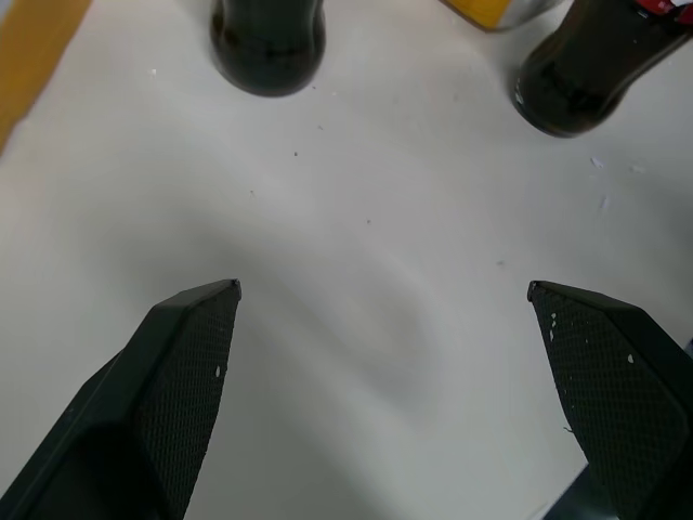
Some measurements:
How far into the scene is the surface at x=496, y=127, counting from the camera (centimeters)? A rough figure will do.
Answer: About 23 cm.
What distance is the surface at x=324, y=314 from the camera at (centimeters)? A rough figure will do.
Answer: About 17 cm.
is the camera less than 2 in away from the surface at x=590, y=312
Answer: No.
